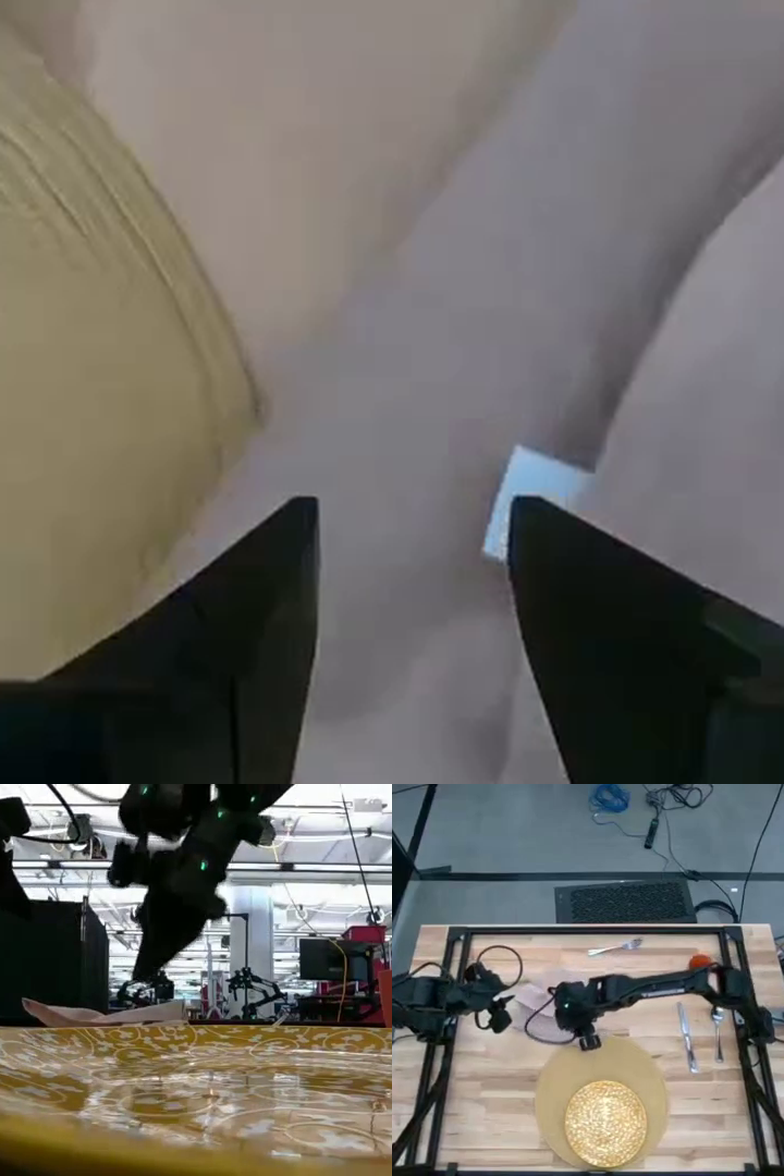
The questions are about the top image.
Q1. How far apart, point to point, are the point at x=446, y=104 and the napkin at x=706, y=276? Round it.
A1. 3 inches

Q2. What's the camera's distance to the napkin at x=706, y=276? Round it.
A2. 7 inches

Q3. Need the closer of the point at x=596, y=187 and the point at x=31, y=276 to the camera.
A3. the point at x=31, y=276

